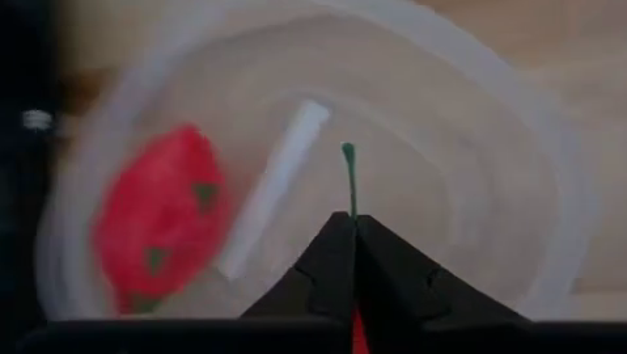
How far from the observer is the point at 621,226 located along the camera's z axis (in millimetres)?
168

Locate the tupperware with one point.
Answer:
(505, 118)

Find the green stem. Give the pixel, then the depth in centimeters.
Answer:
(350, 173), 18.8 centimeters

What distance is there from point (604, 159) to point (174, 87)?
0.637ft

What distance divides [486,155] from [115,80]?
0.183 meters

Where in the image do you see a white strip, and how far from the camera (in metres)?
(276, 184), 0.195 metres

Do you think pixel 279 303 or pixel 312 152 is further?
pixel 312 152

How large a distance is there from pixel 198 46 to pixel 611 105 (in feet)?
0.609

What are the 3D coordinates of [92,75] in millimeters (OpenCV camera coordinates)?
(-116, -53, 218)

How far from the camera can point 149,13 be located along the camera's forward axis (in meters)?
0.214

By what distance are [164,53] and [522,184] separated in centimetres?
17.9

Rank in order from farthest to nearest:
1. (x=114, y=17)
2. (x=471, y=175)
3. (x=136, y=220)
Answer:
(x=114, y=17)
(x=471, y=175)
(x=136, y=220)

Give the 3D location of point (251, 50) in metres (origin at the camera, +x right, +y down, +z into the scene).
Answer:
(-0.030, -0.061, 0.202)

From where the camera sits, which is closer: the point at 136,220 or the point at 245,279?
the point at 136,220

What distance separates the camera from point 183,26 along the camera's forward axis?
0.210 m

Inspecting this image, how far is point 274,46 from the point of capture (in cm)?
20.0

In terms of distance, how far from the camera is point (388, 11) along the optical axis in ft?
0.623

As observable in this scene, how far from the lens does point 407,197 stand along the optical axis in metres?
0.185

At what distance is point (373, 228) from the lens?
9.5 centimetres

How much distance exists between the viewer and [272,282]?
0.640ft
